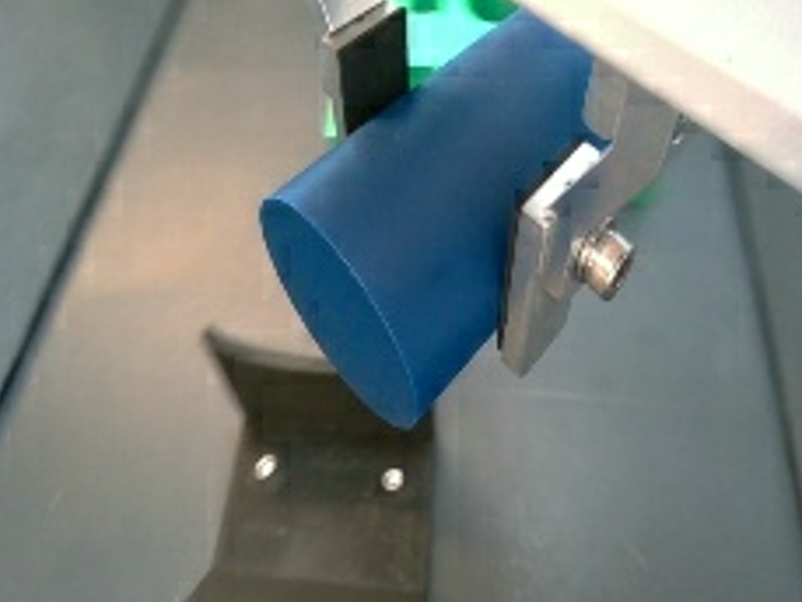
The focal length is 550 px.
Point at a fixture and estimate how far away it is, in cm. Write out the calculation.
Pixel: (320, 505)
Edges: (229, 488), (427, 510)
Size in pixels = sqrt((427 - 229)^2 + (510 - 488)^2) = 199 px
Physical size ≈ 11.7 cm
Distance from the camera = focal length * physical size / size in pixels = 550 * 11.7 / 199 = 32.3 cm
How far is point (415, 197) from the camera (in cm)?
11.6
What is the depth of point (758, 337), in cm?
35.3
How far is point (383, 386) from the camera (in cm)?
12.5
